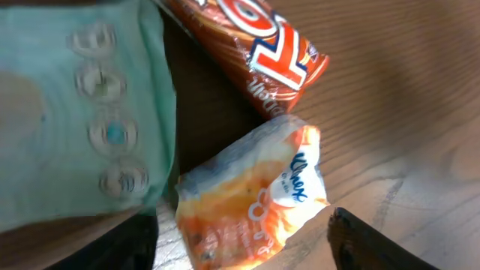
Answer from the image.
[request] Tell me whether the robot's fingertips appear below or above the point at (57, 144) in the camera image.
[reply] below
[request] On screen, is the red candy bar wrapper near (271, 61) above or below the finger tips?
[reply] above
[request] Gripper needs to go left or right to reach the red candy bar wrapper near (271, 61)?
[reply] right
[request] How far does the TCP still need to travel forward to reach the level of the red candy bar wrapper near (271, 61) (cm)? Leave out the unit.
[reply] 3.8
